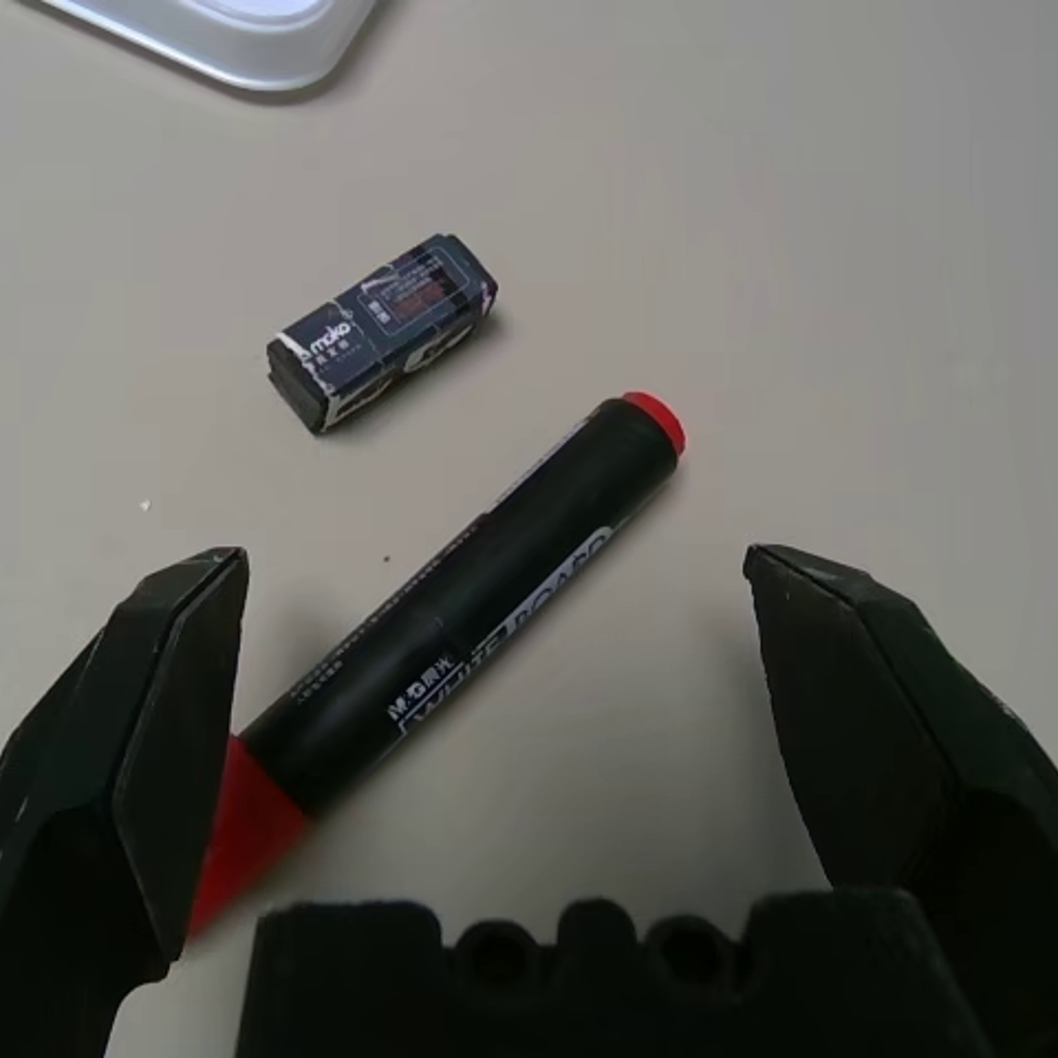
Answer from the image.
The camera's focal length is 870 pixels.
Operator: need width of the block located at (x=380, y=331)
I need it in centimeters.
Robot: 1.9 cm
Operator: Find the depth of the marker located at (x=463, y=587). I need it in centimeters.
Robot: 14.3 cm
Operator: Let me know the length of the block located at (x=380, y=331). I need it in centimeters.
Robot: 4.5 cm
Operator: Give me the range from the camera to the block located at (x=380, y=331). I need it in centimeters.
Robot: 15.6 cm
